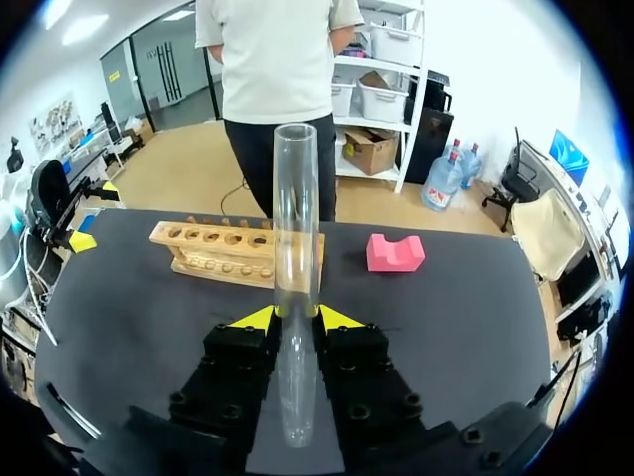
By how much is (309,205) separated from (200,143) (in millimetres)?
2842

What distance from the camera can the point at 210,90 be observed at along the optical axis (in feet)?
7.75

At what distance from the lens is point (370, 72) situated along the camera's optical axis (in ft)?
3.64

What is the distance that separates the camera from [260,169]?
652 millimetres

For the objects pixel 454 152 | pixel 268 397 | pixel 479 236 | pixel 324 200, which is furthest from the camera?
pixel 454 152

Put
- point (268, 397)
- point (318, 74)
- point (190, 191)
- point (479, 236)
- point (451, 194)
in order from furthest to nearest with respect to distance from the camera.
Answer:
point (190, 191) → point (451, 194) → point (318, 74) → point (479, 236) → point (268, 397)

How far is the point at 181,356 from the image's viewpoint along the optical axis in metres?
0.21

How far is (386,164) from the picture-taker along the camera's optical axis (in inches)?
58.59

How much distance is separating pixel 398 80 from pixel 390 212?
3.644 feet

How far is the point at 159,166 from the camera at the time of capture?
6.303 feet

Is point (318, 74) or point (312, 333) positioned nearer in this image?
point (312, 333)

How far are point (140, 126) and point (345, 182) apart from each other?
3.57m

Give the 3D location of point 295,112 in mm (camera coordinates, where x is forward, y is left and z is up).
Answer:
(506, 55, 345)

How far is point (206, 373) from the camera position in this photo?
0.183 ft

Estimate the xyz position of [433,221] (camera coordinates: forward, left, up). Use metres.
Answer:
(1.417, -0.878, 0.117)

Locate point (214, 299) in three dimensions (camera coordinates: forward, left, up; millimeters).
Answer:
(266, 144, -89)

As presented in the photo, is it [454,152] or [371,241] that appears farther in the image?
[454,152]

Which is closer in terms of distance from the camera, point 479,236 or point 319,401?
point 319,401

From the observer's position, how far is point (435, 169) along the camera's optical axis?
1.34 metres

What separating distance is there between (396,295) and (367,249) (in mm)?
83

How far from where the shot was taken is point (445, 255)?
12.88 inches

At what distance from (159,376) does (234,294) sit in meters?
0.17

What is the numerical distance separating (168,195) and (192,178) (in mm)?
296
